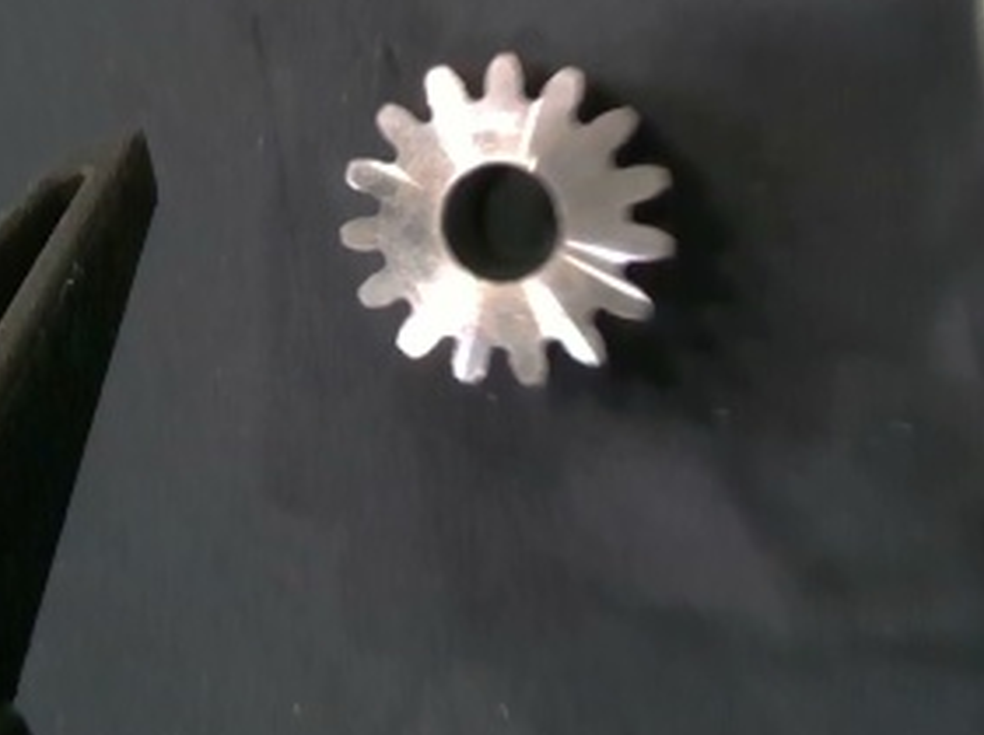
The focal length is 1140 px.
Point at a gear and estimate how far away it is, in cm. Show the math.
Location: (506, 302)
Endpoints: (501, 346), (517, 56)
Size in the image = √((517 - 501)² + (346 - 56)²) = 290 px
True size ≈ 3.7 cm
Depth = focal length · true size / size in the image = 1140 · 3.7 / 290 = 14.5 cm
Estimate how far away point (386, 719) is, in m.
0.18
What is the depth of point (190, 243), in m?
0.18
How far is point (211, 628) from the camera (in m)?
0.18
